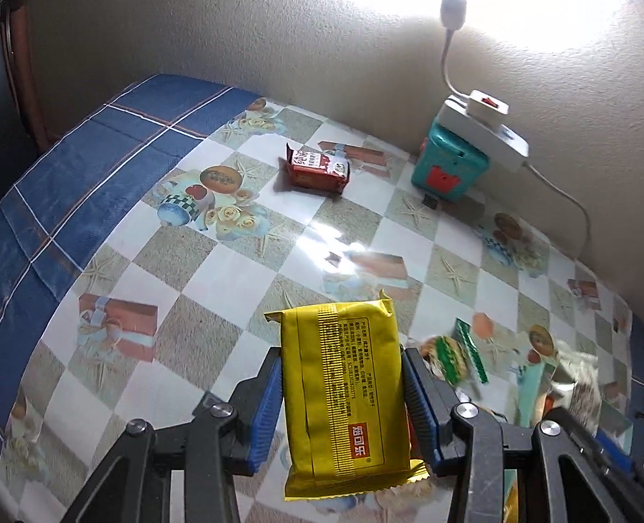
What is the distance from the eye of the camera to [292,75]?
37.6 centimetres

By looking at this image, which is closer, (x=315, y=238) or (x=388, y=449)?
(x=388, y=449)

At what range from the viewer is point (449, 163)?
0.308 m

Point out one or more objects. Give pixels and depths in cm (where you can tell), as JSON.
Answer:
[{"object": "wall", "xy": [247, 24]}, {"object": "table", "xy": [228, 287], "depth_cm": 24.5}]

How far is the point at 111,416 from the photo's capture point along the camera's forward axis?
0.165 meters

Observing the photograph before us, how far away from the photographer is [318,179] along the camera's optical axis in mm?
311

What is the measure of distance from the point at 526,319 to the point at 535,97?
0.919 feet

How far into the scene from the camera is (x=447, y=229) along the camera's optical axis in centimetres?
33.3

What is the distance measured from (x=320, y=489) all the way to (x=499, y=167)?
42.6 centimetres

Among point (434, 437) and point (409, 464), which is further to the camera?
point (409, 464)

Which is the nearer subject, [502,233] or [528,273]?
[528,273]

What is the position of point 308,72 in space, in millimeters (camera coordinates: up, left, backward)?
(275, 23, -363)

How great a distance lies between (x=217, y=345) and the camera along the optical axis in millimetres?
217

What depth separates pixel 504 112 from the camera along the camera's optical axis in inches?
9.56

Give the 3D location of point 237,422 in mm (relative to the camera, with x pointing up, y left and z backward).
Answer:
(-44, 24, -70)

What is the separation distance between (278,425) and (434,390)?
0.509 feet

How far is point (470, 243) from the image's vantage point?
12.91 inches

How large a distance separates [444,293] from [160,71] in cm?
63.4
